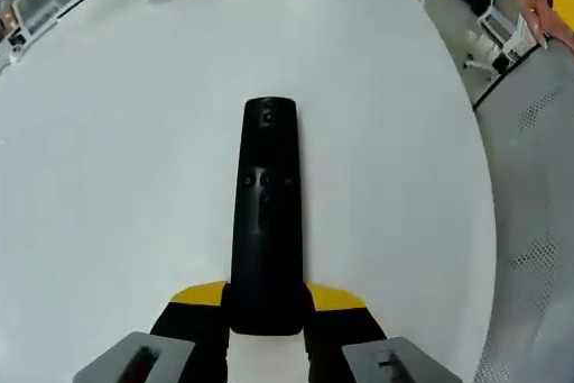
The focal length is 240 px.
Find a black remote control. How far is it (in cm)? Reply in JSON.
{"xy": [266, 291], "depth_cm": 9.9}
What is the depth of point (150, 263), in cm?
12.7
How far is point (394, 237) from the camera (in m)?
0.133
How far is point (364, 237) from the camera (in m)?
0.134
